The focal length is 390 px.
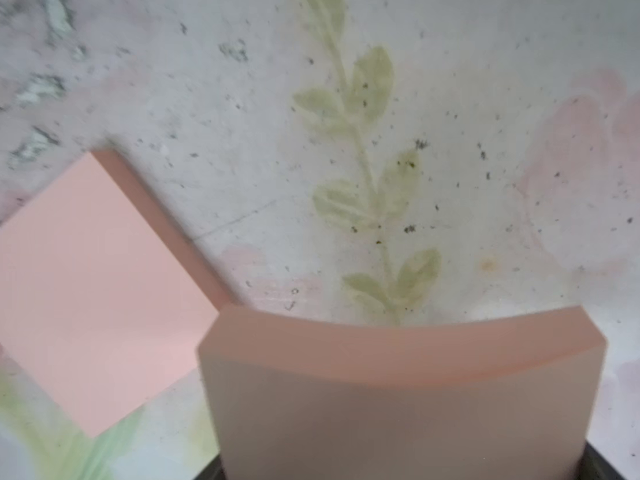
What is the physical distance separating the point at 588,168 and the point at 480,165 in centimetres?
3.9

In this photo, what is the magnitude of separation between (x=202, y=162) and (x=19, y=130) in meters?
0.064

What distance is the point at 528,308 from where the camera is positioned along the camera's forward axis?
0.138 meters

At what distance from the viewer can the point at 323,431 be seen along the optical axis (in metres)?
0.071

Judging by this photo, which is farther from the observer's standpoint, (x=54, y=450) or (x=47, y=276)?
(x=54, y=450)

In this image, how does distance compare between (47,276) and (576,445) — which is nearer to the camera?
(576,445)

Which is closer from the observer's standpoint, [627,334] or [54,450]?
[627,334]

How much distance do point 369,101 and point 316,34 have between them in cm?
2.6

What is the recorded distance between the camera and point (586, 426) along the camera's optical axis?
0.233ft

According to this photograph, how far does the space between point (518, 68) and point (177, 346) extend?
0.154 metres

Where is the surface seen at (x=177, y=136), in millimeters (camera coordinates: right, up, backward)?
(-47, 34, -150)

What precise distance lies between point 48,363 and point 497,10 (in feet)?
0.663

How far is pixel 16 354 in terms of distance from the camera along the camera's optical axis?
17.3cm

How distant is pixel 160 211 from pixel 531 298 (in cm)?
14.2

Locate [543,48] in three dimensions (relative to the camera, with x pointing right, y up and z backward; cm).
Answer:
(7.4, 6.0, -11.7)

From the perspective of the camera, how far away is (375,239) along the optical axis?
0.144 m

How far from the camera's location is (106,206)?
15.1 cm

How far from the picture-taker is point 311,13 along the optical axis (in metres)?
0.131

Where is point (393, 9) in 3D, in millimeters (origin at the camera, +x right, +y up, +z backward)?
(25, 70, -125)

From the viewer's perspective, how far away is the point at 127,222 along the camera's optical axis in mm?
151

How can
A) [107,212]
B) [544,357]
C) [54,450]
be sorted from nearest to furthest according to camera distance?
[544,357] < [107,212] < [54,450]

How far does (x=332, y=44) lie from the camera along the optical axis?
0.132m

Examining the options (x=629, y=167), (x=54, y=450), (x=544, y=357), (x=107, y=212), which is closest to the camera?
(x=544, y=357)
